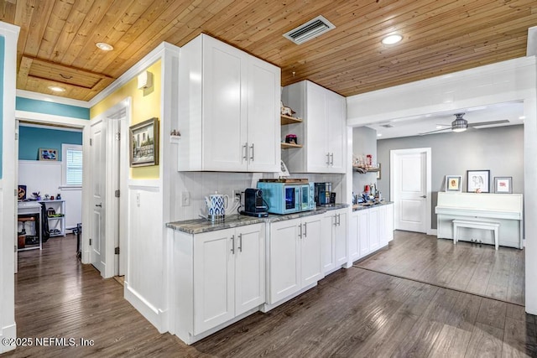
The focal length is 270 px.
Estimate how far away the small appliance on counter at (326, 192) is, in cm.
383.6
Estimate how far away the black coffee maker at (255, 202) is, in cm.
282.7
